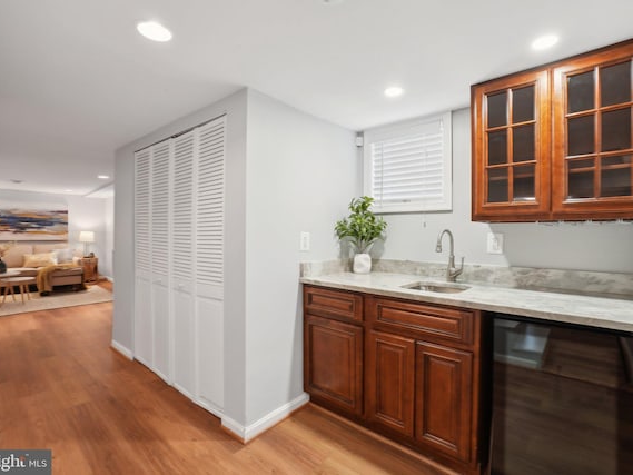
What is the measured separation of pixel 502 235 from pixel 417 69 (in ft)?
3.97

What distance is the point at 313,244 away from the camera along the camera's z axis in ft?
8.14

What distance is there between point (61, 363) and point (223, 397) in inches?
86.7

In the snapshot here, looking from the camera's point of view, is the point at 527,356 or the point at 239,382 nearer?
the point at 527,356

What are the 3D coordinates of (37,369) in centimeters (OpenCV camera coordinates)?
(-265, 126, 317)

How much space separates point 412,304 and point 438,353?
0.29 m

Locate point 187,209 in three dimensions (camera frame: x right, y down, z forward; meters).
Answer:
(-1.00, -0.22, 2.54)

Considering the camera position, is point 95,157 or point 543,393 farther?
point 95,157

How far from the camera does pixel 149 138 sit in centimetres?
307

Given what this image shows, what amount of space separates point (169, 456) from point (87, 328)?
3435mm

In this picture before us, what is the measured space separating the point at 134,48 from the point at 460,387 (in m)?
2.41

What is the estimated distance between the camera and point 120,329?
3575 mm

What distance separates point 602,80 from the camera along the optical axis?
1.49 meters

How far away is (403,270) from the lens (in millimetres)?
2612

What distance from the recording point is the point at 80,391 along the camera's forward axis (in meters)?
2.73

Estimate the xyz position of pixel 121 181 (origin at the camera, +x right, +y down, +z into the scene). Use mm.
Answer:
(-2094, -601, 3557)

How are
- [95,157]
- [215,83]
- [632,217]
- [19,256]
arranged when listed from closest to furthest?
[632,217]
[215,83]
[95,157]
[19,256]

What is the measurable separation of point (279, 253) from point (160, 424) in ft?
4.64

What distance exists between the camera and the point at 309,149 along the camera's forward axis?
2.46m

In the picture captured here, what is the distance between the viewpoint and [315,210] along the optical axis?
8.20 ft

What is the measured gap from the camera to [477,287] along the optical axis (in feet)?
6.69

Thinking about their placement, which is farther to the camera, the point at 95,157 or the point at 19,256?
the point at 19,256

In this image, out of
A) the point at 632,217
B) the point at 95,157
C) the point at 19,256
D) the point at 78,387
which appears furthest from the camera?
the point at 19,256
